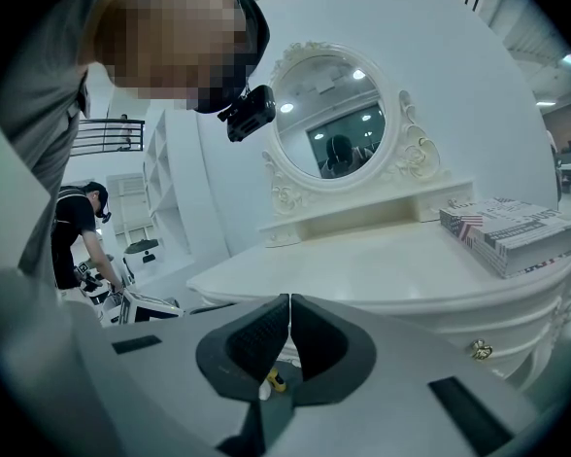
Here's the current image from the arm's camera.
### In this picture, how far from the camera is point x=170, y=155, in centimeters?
~72.0 cm.

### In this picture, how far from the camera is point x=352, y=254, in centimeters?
~29.2 cm.

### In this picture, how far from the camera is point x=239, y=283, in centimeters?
~31.7 cm.

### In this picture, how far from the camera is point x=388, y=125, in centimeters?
~35.7 cm.

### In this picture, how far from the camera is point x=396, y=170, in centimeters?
~38.3 cm.

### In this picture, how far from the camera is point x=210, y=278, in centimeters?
~40.7 cm.

